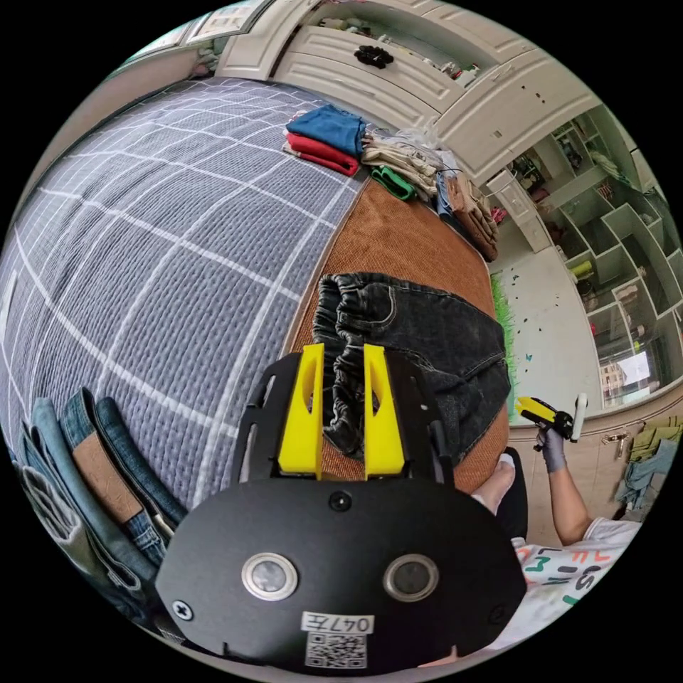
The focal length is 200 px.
Operator: the depth at pixel (373, 260), in centimeters? Return JSON.
Robot: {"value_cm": 53.7}
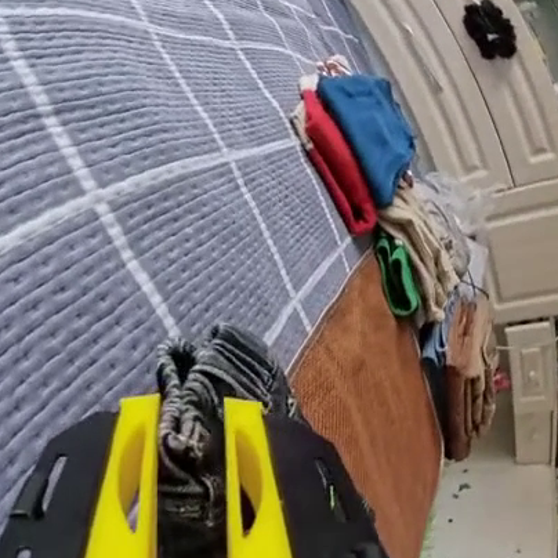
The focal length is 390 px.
Operator: the depth at pixel (474, 493), in centimeters? Return JSON.
Robot: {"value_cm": 233.8}
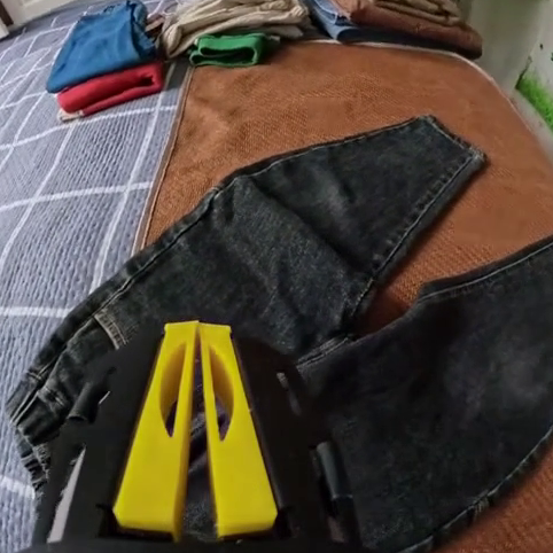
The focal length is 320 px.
Operator: the depth at pixel (481, 371), in centimeters? Return JSON.
Robot: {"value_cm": 38.1}
